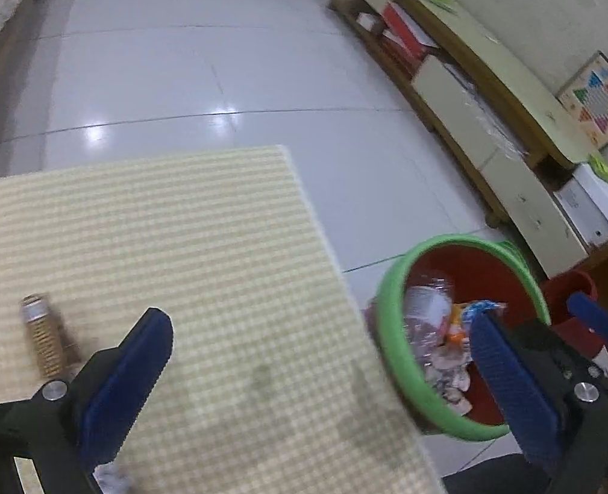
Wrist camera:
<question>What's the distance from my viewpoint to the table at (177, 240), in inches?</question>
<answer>13.5</answer>
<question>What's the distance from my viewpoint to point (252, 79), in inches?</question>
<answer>48.1</answer>
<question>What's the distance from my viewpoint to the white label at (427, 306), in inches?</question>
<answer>16.5</answer>
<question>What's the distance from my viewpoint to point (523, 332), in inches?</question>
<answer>6.4</answer>
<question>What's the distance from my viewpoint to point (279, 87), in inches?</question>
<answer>48.8</answer>
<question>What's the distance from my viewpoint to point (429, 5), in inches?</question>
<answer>47.0</answer>
